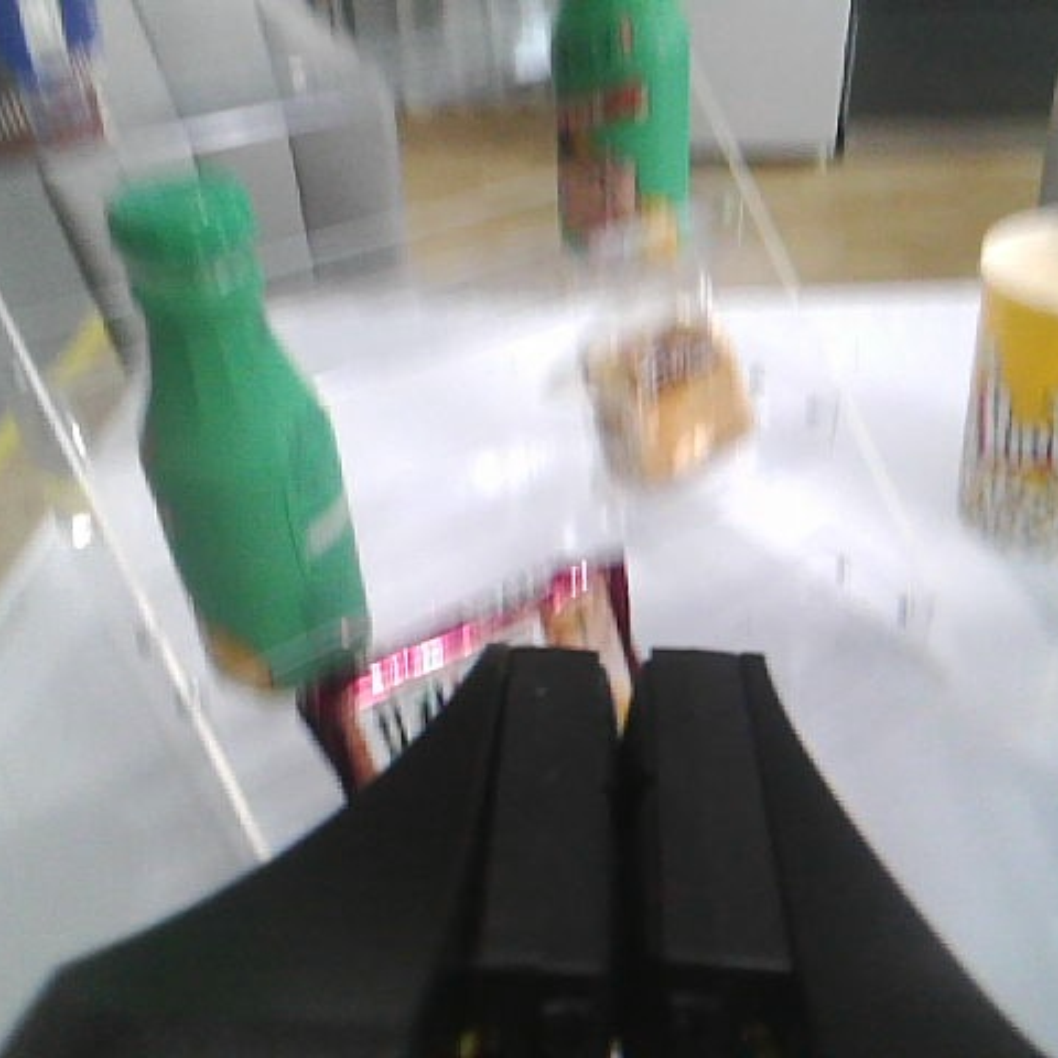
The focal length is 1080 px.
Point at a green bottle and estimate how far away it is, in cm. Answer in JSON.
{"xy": [239, 452], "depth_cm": 36.1}
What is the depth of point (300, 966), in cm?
6.7
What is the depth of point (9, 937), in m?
0.459
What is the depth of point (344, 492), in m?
0.406
